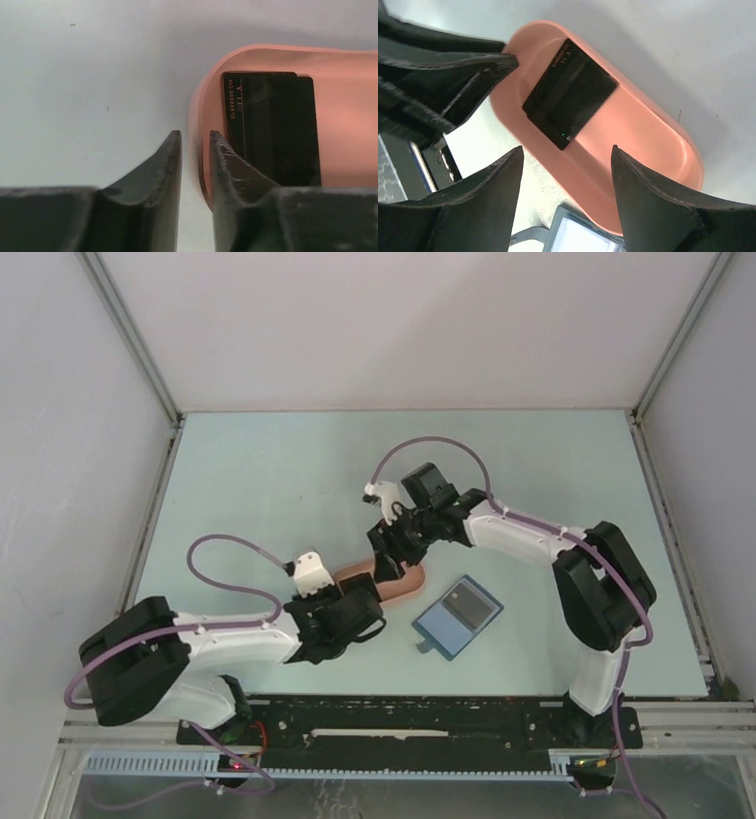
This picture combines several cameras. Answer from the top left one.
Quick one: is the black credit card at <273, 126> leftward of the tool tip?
No.

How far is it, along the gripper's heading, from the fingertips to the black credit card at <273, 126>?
Around 2.5cm.

